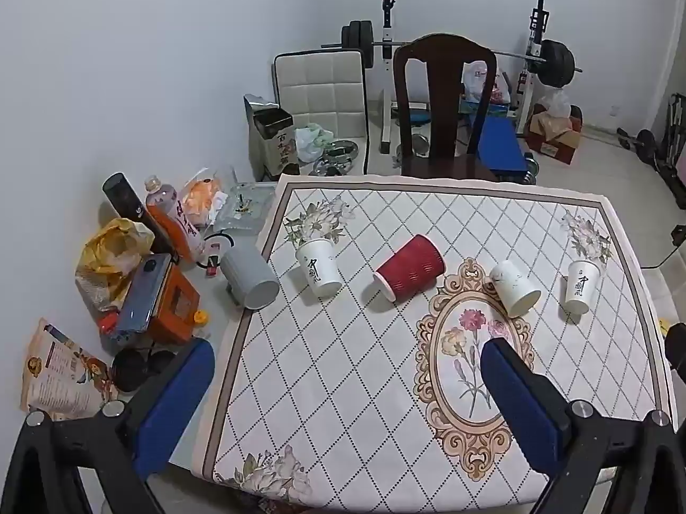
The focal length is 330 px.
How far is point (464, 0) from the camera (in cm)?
158.2
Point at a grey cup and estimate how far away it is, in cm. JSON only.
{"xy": [249, 276], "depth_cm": 53.3}
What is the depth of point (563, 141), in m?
1.771
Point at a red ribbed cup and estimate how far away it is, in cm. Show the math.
Location: (409, 268)
Endpoints: (383, 294), (437, 249)
Size in the image = sqrt((437 - 383)^2 + (294 - 249)^2) = 70 px
Actual size: about 11.6 cm
Distance from the camera = focal length * actual size / size in the image = 330 * 11.6 / 70 = 54.7 cm
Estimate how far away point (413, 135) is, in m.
2.031
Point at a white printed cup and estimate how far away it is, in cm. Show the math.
Location: (320, 268)
Endpoints: (311, 240), (327, 298)
Size in the image = sqrt((327 - 311)^2 + (298 - 240)^2) = 60 px
Actual size: about 10.7 cm
Distance from the camera = focal length * actual size / size in the image = 330 * 10.7 / 60 = 58.8 cm
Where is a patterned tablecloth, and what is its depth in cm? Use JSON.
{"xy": [343, 389], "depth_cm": 47.2}
